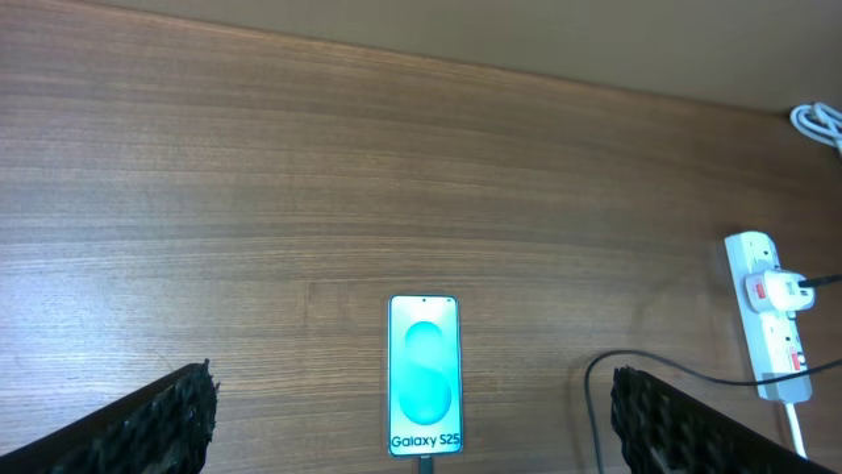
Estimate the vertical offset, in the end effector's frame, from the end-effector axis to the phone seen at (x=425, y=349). 20.6 cm down.
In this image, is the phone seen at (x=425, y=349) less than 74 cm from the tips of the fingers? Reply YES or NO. YES.
